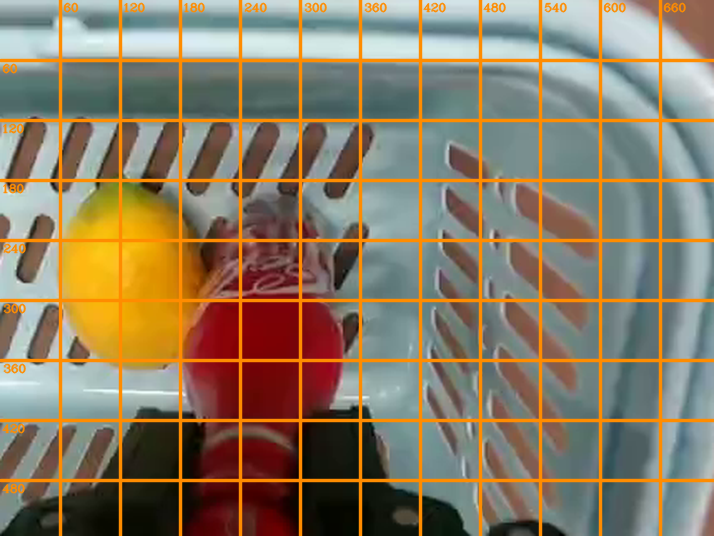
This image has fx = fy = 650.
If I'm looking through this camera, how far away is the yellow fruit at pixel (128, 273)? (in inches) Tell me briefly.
I'd estimate 10.0 inches.
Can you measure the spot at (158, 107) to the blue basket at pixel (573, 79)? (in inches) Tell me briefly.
They're about 8.4 inches apart.
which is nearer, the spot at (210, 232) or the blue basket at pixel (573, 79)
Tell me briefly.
The blue basket at pixel (573, 79), by the look of it.
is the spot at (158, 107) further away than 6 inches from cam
yes
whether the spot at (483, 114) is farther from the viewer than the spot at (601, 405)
yes
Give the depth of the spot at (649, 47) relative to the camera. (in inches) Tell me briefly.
It's 4.7 inches away.
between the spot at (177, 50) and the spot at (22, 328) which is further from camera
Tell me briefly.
I'd go with the spot at (22, 328).
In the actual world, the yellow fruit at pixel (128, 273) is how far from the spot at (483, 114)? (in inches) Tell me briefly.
About 6.0 inches apart.
